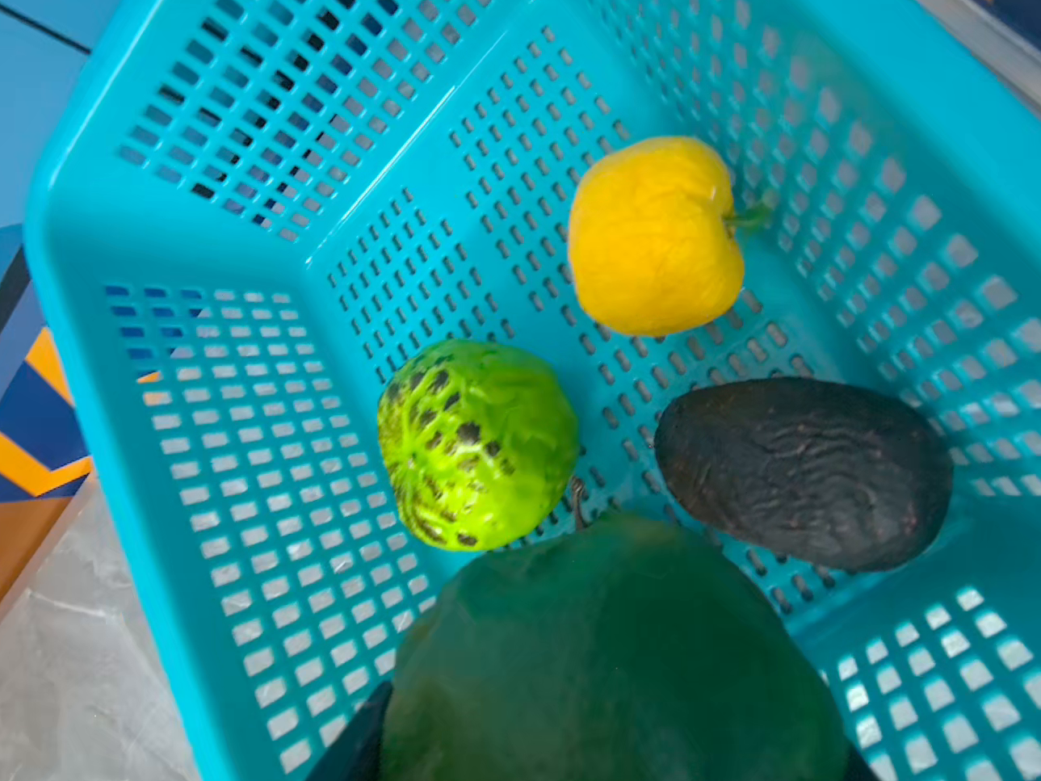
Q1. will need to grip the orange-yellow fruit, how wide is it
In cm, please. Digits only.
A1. 5.9

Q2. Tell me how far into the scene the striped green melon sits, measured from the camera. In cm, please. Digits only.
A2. 17.3

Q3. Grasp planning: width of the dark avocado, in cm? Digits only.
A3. 5.0

